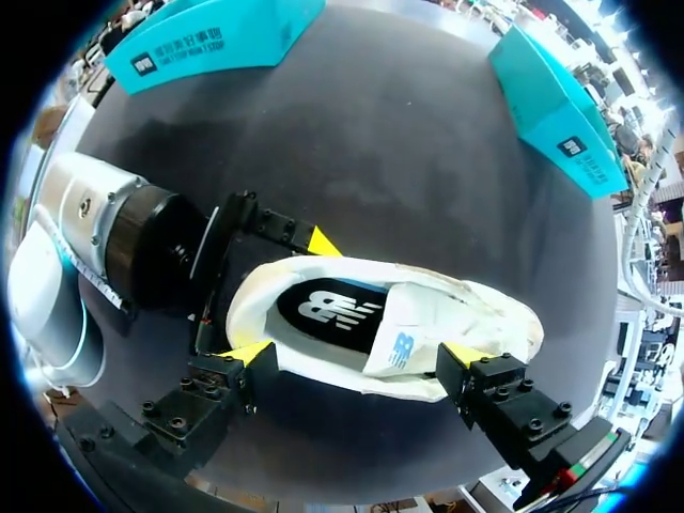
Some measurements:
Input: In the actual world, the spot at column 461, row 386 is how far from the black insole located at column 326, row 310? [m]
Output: 0.116 metres
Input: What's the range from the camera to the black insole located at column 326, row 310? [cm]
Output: 16.9 centimetres
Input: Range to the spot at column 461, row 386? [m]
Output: 0.074 metres
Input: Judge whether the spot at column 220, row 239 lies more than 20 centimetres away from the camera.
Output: nope
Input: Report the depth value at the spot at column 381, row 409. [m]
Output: 0.212 metres
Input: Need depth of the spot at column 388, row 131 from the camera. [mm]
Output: 234 millimetres
